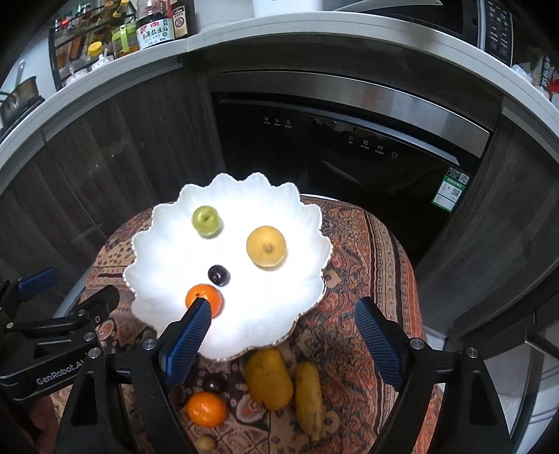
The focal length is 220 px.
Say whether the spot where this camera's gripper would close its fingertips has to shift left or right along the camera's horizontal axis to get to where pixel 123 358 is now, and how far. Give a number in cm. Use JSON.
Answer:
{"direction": "left", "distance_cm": 6.6}

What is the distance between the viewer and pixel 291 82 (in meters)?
0.314

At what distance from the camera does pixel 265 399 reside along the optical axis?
0.176 metres

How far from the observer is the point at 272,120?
404 mm

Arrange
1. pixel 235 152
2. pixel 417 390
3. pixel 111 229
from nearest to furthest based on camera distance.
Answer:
pixel 417 390
pixel 111 229
pixel 235 152

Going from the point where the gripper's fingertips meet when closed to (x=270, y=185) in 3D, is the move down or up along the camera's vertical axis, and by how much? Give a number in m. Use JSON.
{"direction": "up", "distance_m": 0.123}

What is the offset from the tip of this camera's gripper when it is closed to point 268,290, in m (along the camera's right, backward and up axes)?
(-0.020, -0.153, -0.030)

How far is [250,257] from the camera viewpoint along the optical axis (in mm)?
287

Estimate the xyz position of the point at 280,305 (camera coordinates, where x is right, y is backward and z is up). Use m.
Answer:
(-0.003, -0.259, -0.081)

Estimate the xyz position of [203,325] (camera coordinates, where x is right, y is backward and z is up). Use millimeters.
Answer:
(-41, -100, -44)

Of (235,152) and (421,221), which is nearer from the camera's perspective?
(421,221)

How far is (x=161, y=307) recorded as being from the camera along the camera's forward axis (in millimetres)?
246

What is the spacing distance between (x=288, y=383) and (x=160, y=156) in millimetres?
536

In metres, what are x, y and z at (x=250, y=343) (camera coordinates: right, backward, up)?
(-0.033, -0.202, -0.106)

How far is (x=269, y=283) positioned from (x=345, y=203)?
21.2cm

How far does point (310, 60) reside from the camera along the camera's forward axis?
265 mm

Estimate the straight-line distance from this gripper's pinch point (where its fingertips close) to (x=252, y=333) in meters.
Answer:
0.136

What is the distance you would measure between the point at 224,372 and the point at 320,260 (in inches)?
7.23

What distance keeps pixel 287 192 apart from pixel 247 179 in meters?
0.073

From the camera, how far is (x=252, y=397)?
0.184 meters

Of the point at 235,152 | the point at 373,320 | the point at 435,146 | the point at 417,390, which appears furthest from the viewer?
the point at 235,152

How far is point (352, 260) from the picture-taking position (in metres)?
0.312

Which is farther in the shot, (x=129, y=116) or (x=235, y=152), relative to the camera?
(x=235, y=152)

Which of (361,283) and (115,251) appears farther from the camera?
(115,251)

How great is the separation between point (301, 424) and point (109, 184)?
0.549 m

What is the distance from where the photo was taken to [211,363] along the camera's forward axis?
0.229 m

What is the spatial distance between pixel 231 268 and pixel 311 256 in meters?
0.118
